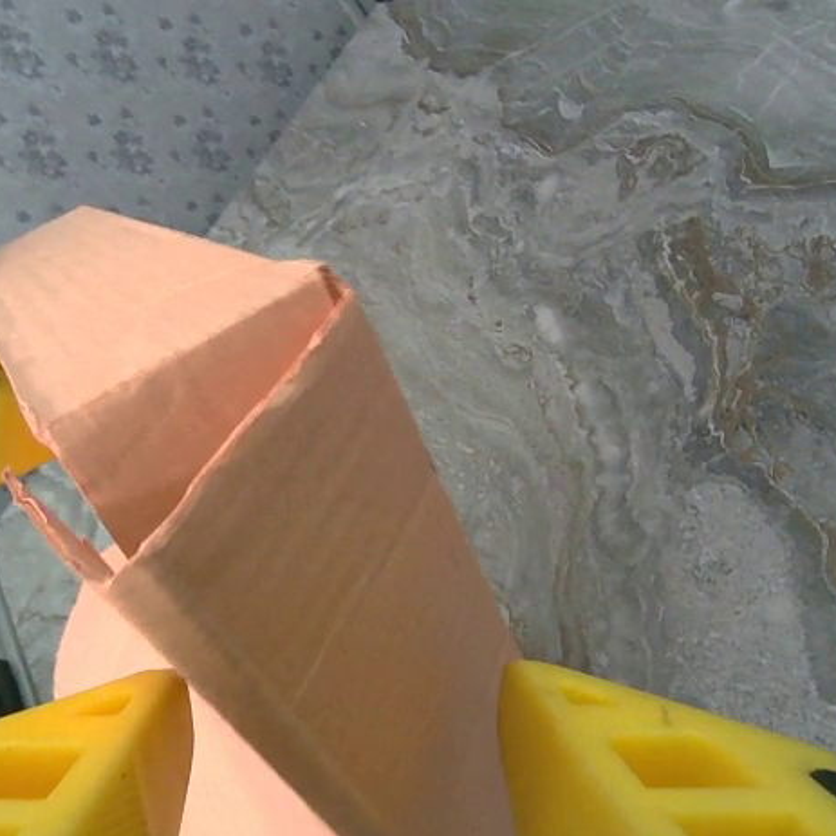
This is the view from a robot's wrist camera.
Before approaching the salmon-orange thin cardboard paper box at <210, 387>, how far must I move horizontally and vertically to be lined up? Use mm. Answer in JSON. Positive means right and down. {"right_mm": -15, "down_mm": -44}
